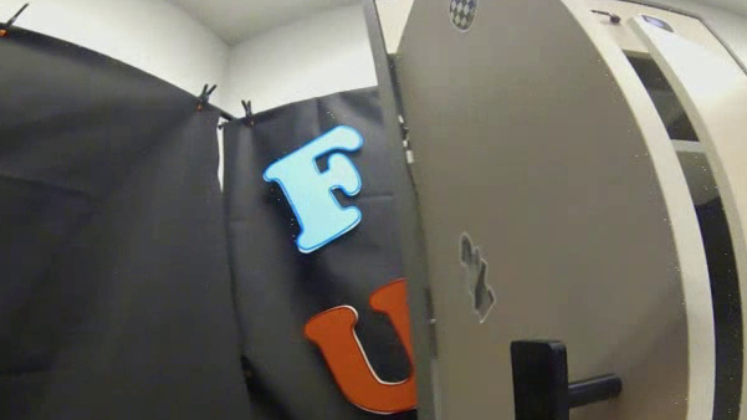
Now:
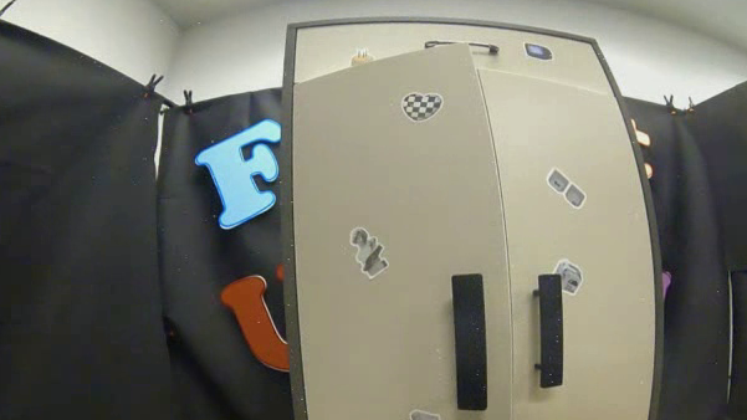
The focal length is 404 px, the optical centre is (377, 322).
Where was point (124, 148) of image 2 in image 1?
[179, 165]
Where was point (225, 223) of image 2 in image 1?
[304, 245]
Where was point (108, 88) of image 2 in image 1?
[153, 98]
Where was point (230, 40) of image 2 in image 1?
[282, 52]
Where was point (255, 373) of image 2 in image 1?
[348, 417]
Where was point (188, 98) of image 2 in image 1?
[247, 109]
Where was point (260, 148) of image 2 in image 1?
[337, 158]
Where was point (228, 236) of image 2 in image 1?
[308, 261]
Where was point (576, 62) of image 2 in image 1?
[696, 36]
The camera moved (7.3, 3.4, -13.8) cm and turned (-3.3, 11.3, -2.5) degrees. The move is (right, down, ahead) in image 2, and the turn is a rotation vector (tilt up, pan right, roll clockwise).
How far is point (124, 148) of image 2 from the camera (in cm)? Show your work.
In image 1: (179, 165)
Lens distortion: too large to triangulate
Estimated depth ≈ 78.1 cm
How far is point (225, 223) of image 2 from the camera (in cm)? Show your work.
In image 1: (304, 245)
Lens distortion: too large to triangulate
Estimated depth ≈ 101.5 cm
